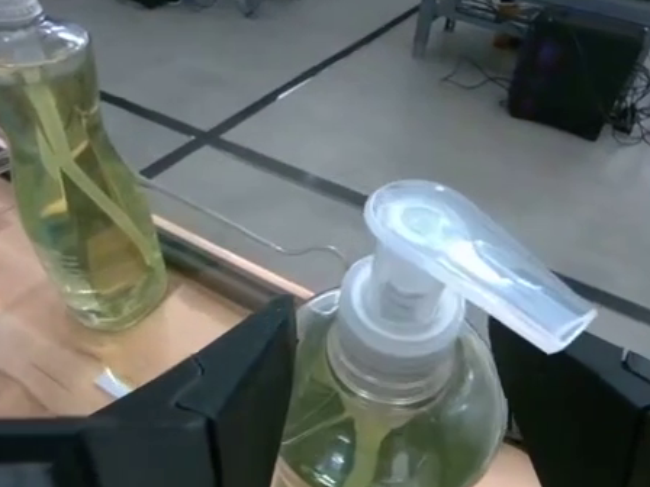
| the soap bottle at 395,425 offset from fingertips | left by 0.3 cm, down by 1.6 cm, back by 1.6 cm |
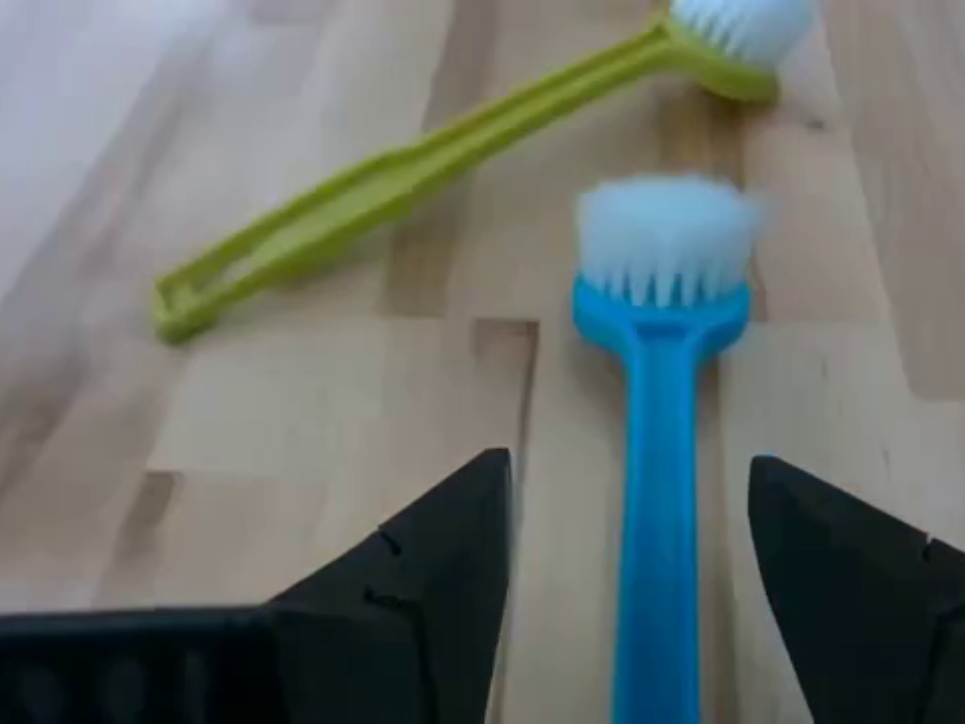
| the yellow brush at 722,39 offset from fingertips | right by 3.0 cm, up by 8.0 cm, forward by 10.8 cm |
